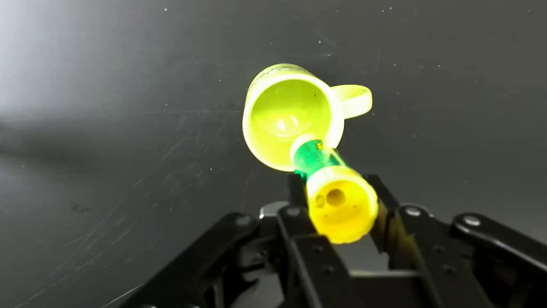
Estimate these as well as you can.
- Which one is less deep in the scene, point column 528, row 253 or point column 98, row 27?
= point column 528, row 253
- how far away is point column 347, row 154 from the camera in this shot
Give it in meters. No need to be exact. Number only.
= 0.41
- Estimate how far from the lens point column 429, row 102 is. Give it in meters. No need to be exact. Number only.
= 0.40
- Point column 261, row 172: less than 0.7 m from camera?
= yes
- If I'm looking through this camera, how far away is point column 418, row 112, in meters? No need to be exact. Number only.
= 0.40
- Quick one: depth of point column 102, row 213, in meters? No need to be exact. Number only.
= 0.42
- Now find how far point column 347, row 154 is from point column 102, row 213. Give it in meters. No need to be exact. Number only.
= 0.31
